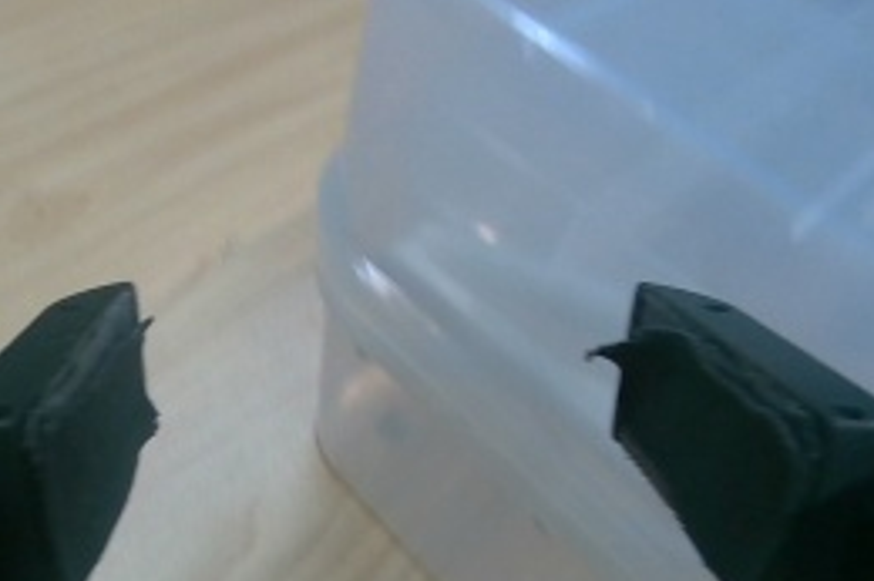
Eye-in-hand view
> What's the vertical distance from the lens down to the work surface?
238mm
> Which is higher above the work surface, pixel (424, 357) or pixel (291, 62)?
pixel (424, 357)
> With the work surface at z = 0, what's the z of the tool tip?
151mm
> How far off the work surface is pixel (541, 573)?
33mm
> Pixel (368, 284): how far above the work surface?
102mm
